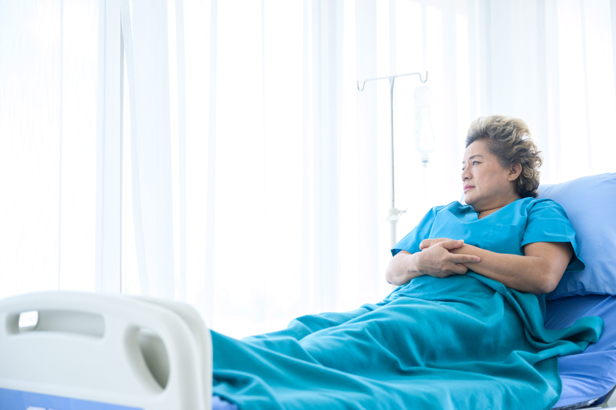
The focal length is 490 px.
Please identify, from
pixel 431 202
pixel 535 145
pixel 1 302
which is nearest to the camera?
pixel 1 302

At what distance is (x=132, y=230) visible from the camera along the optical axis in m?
2.10

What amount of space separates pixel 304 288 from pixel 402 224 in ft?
2.59

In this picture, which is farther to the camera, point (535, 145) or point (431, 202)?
point (431, 202)

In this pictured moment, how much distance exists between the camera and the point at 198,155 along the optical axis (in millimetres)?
2219

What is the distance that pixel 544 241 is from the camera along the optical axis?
1.40 metres

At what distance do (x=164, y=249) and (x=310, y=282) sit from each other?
32.5 inches

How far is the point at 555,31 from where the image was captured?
115 inches

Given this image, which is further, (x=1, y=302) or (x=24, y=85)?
(x=24, y=85)

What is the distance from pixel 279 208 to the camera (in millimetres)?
2451

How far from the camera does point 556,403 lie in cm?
112

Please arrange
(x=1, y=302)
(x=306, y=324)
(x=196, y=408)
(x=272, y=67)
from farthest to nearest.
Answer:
(x=272, y=67) → (x=306, y=324) → (x=1, y=302) → (x=196, y=408)

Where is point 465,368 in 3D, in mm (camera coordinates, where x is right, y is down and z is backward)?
(380, 395, -1185)

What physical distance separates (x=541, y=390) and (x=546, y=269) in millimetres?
367

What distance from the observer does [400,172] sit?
2.92m

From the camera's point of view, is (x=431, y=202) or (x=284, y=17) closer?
(x=284, y=17)

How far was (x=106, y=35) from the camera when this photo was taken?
6.68ft

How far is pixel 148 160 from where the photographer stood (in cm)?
206

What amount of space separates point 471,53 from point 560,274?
2152 millimetres

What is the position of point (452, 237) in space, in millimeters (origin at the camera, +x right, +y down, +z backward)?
(469, 104, -1585)

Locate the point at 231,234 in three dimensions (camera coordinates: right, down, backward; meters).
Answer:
(-0.36, 0.14, -2.30)

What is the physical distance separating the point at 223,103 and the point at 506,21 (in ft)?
6.59

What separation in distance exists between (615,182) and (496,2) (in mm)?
2064
